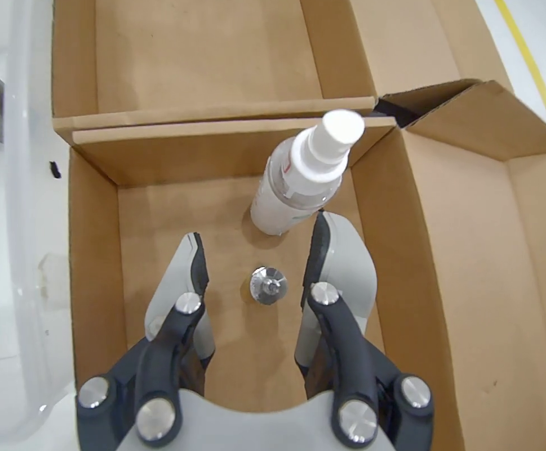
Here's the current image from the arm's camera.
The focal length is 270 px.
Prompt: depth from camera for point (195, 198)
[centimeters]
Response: 22.5

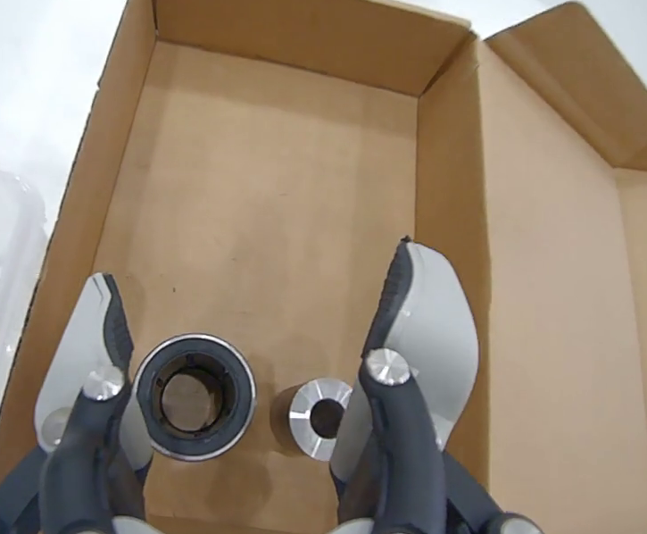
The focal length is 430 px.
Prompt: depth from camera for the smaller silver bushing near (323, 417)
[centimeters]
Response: 20.7

